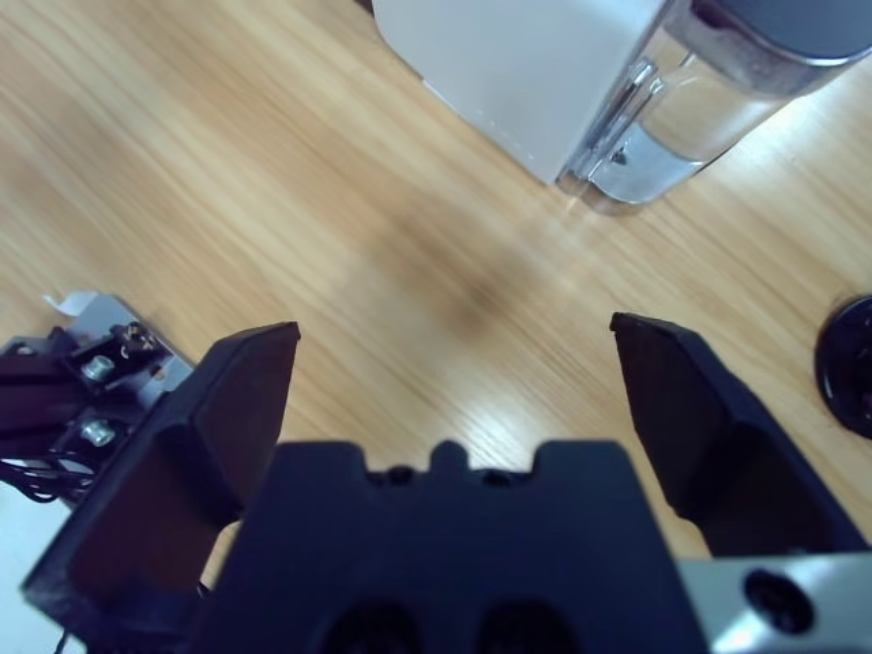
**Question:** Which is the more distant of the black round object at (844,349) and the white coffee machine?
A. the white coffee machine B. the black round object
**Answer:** B.

